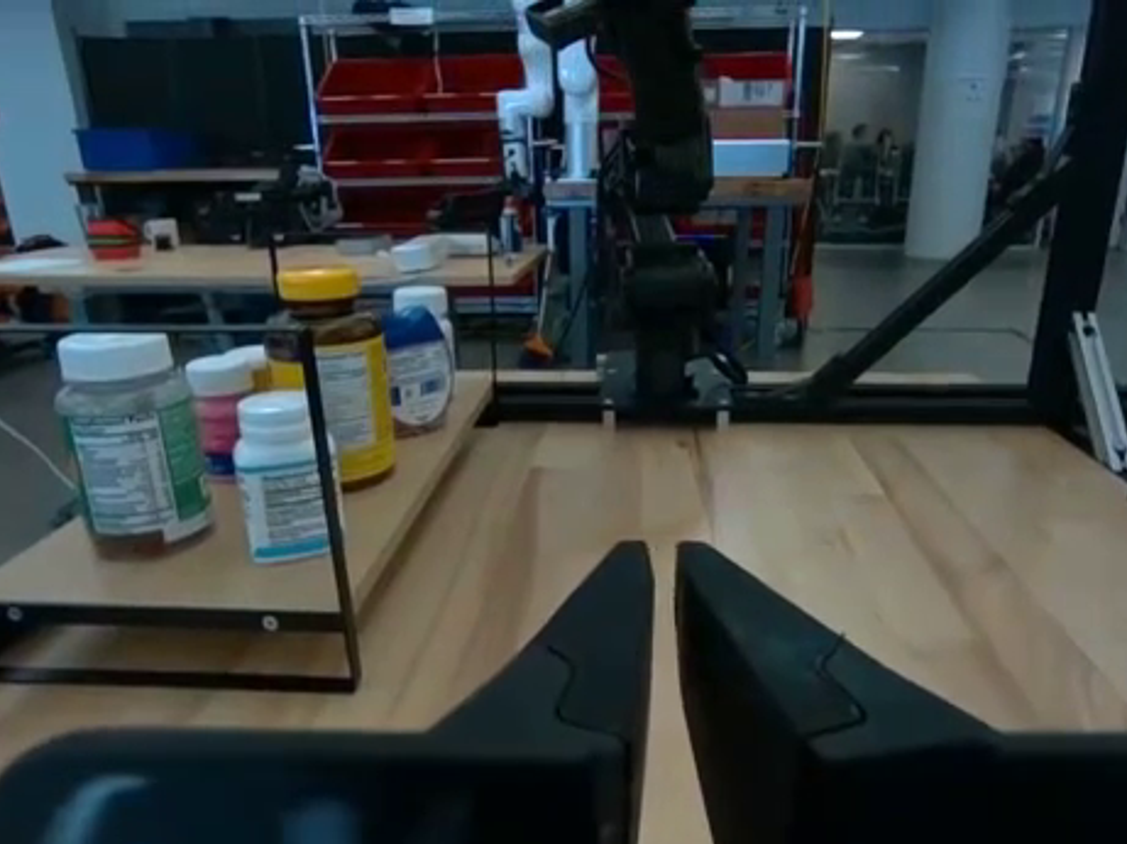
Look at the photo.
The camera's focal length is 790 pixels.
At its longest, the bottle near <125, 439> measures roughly 10.9 cm.
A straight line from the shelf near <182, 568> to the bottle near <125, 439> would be 7.2 cm long.
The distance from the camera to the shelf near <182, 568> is 40.9 cm.
